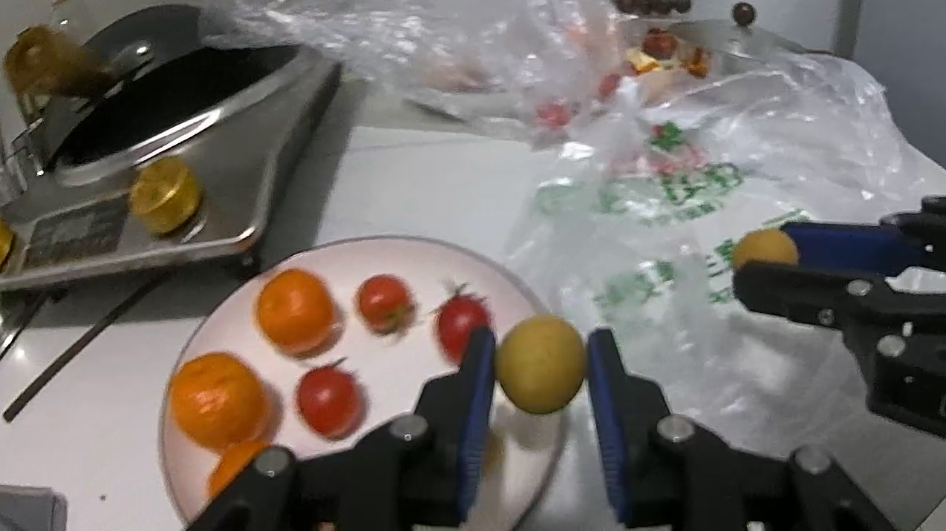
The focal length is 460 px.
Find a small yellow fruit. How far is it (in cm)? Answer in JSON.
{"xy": [542, 354], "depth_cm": 10.9}
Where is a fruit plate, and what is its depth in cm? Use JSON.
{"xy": [393, 367], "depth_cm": 19.1}
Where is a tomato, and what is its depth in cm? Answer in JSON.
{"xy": [332, 404], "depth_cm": 15.2}
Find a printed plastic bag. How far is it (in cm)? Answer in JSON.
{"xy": [485, 19], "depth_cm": 33.4}
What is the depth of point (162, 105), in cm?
25.1
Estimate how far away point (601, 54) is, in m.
0.387
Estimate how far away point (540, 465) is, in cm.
13.4
